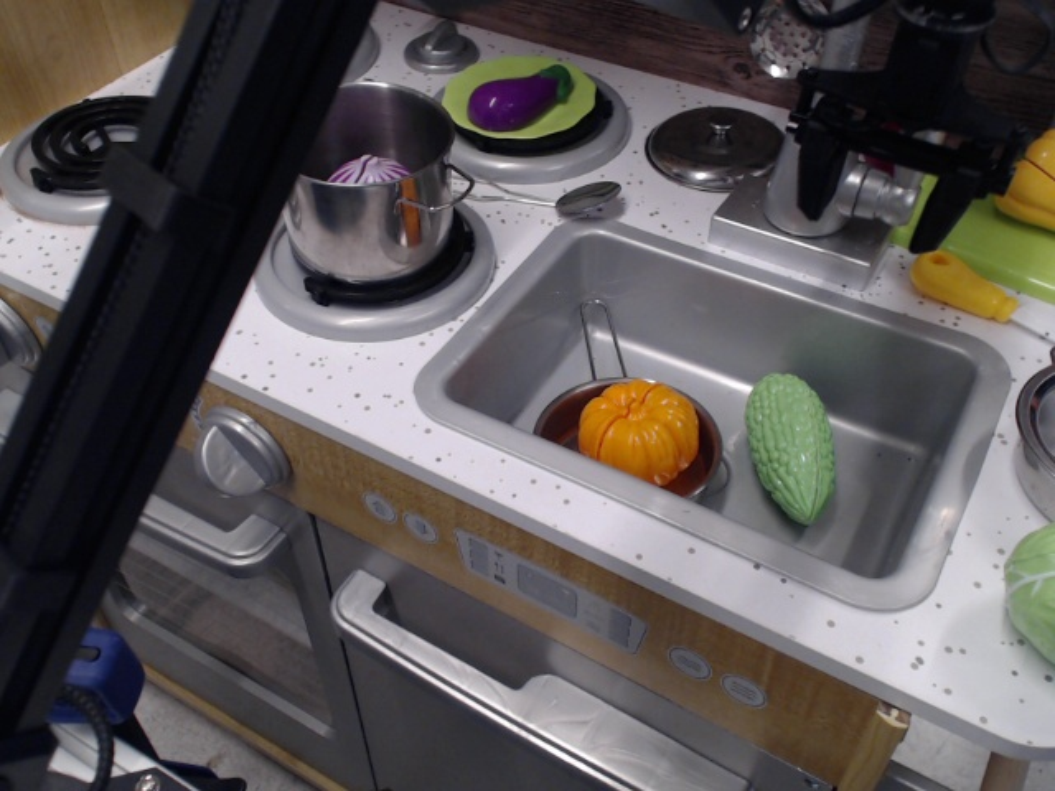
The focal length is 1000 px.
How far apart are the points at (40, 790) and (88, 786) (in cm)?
1.2
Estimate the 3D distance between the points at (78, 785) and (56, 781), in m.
0.006
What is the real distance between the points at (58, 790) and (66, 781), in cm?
0.3
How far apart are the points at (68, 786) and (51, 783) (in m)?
0.005
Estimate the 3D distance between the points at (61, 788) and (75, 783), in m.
0.003
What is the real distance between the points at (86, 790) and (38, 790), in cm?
1.2
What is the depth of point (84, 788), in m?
0.26
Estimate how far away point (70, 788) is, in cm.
26.0
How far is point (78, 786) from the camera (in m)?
0.26
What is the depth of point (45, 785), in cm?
26.1
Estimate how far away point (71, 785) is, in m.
0.26
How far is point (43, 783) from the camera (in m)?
0.26
